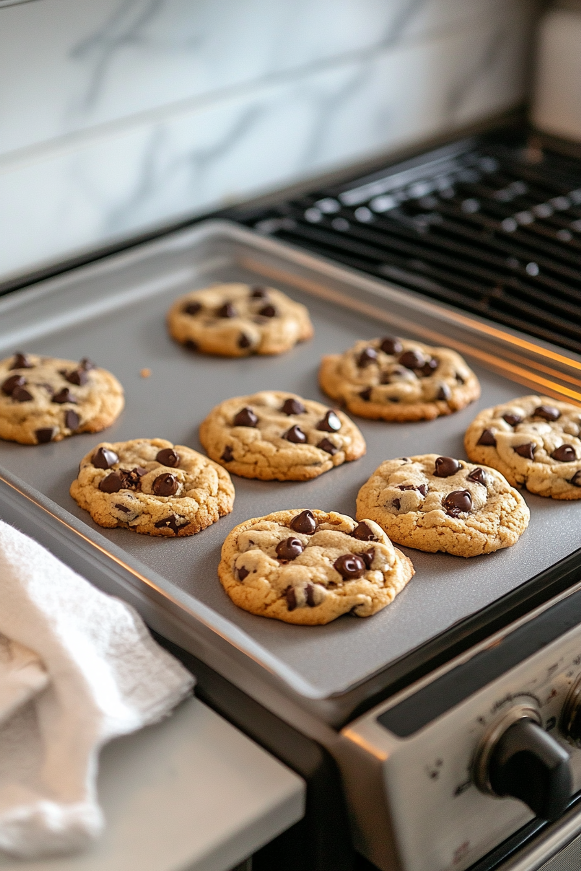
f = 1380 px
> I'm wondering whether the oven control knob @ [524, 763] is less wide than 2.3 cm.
no
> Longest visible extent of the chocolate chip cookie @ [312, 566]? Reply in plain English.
That's around 8.8 cm.
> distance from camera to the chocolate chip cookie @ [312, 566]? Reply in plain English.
Close to 62.5 cm.
